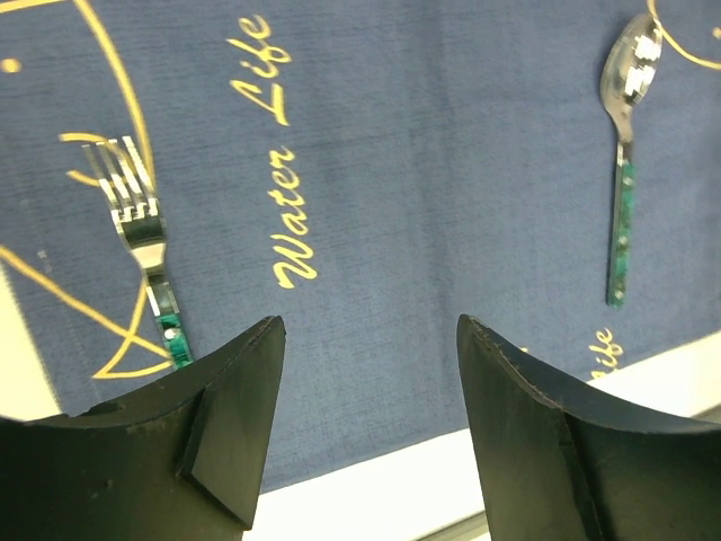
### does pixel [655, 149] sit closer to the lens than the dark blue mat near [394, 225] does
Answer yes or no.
No

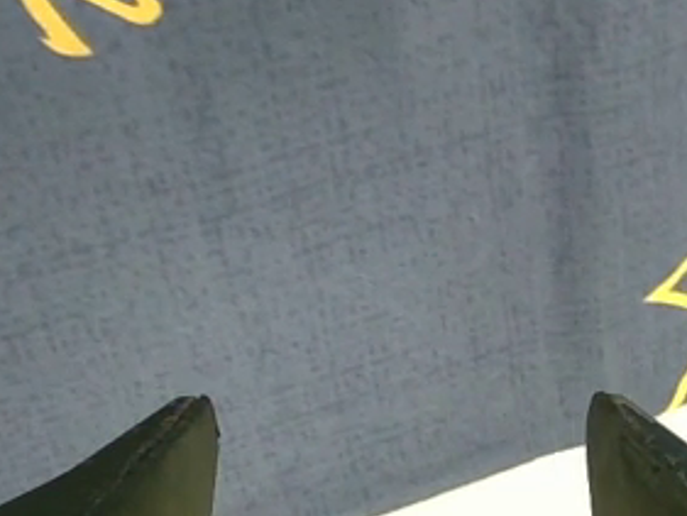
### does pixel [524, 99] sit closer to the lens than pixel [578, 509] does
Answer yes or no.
Yes

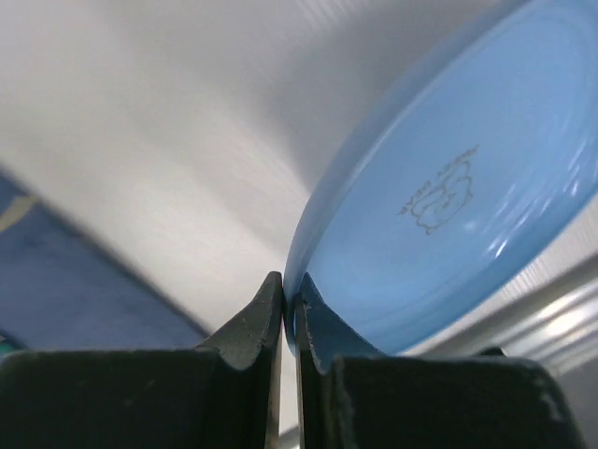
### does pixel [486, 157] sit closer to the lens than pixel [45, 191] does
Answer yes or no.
Yes

